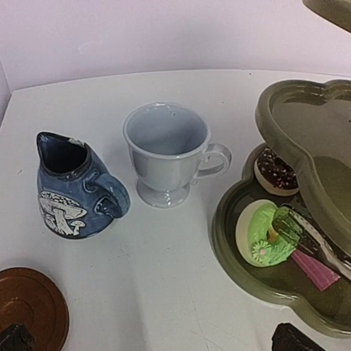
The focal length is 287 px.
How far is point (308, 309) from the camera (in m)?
0.244
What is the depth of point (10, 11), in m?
0.383
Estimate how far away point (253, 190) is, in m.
0.342
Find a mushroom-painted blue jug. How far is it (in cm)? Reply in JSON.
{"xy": [73, 197], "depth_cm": 26.7}
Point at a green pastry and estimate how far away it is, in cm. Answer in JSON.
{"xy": [253, 227], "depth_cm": 25.6}
